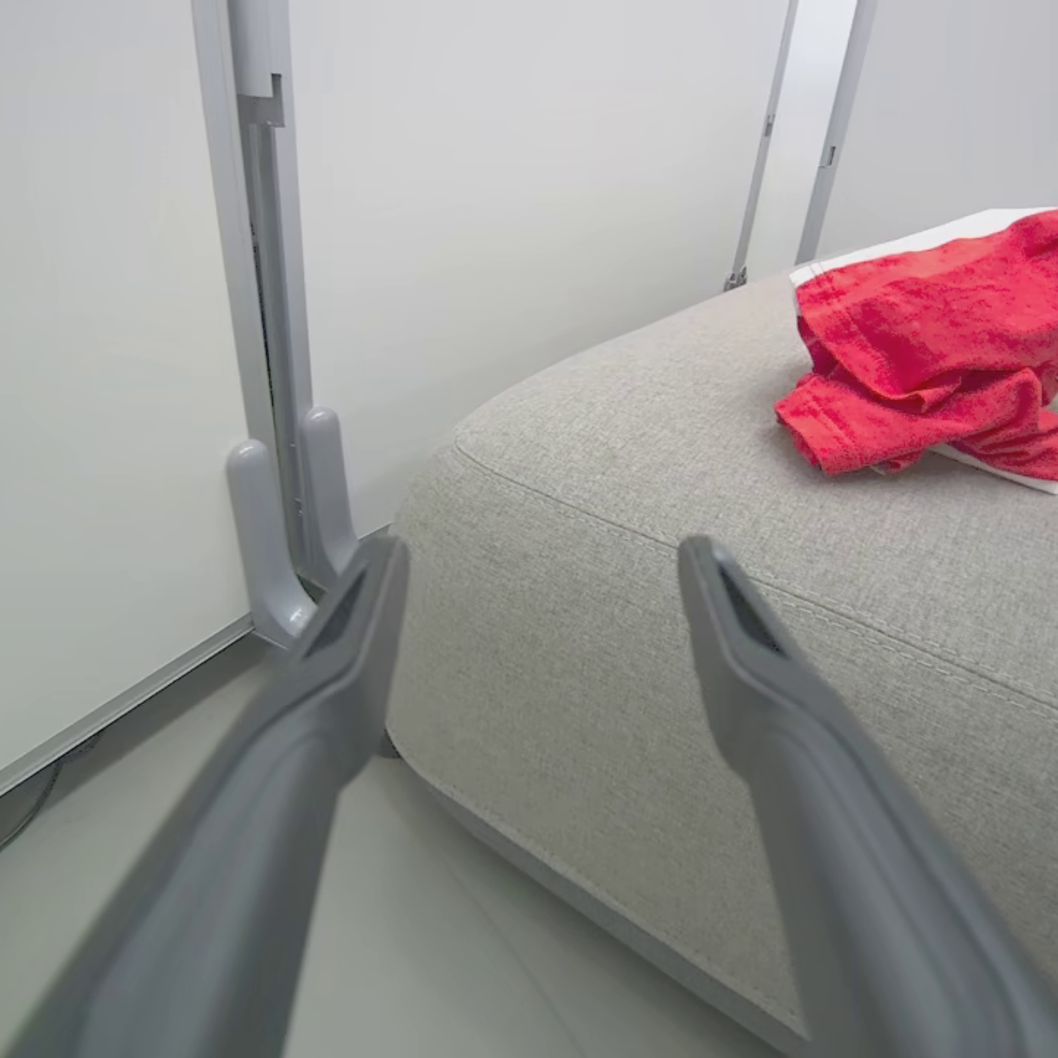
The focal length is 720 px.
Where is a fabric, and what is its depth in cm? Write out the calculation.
Location: (951, 328)
Edge pixels: (972, 458), (980, 237)
Apparent size = √((980 - 972)² + (458 - 237)²) = 221 px
Physical size ≈ 10.6 cm
Distance = focal length × physical size / apparent size = 720 × 10.6 / 221 = 34.5 cm
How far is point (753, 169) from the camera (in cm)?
137.3
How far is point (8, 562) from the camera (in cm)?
44.3
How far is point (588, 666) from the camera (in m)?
0.340
